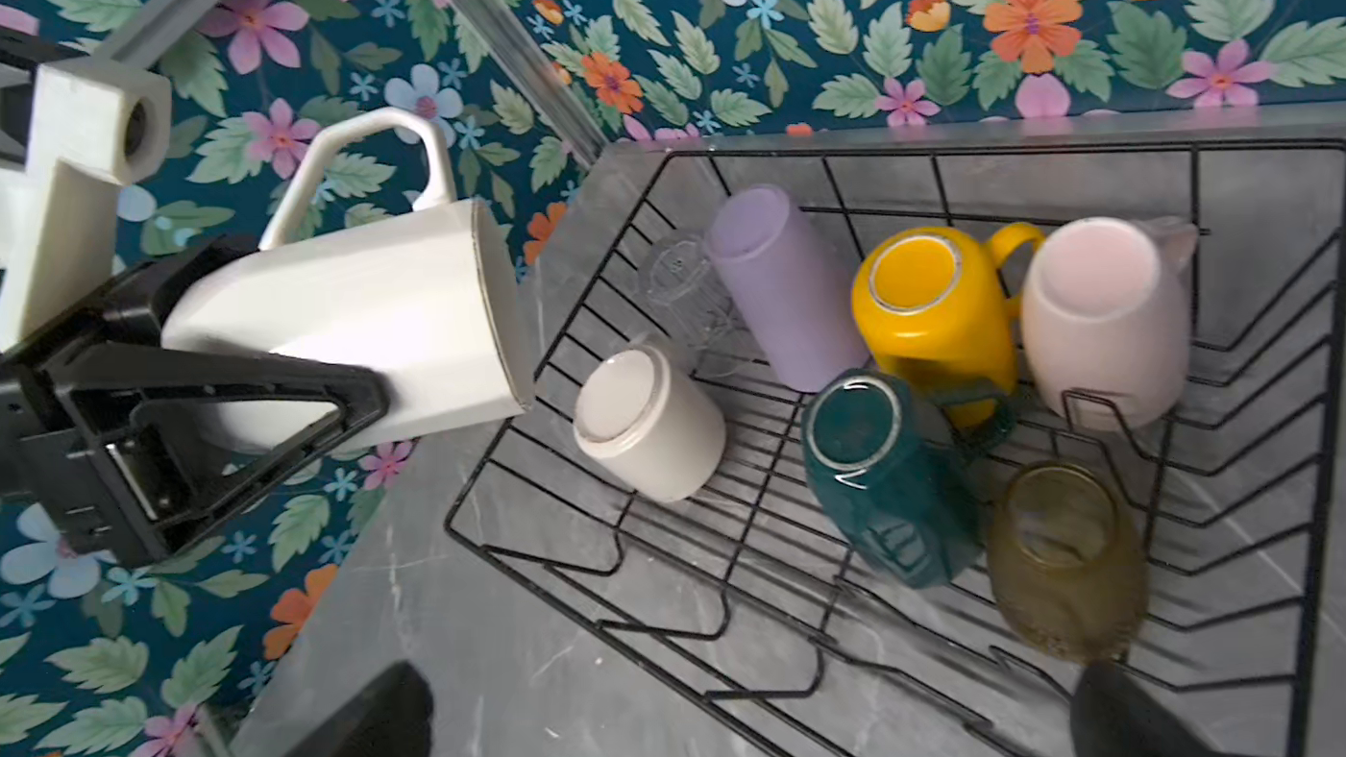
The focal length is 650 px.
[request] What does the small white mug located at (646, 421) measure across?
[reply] 11.0 centimetres
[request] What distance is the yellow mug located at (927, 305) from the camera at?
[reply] 33.9 centimetres
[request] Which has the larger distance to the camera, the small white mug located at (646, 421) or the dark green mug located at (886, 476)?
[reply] the small white mug
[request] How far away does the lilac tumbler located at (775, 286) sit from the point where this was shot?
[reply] 39.7 centimetres
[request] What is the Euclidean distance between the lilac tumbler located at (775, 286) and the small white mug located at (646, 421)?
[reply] 12.0 centimetres
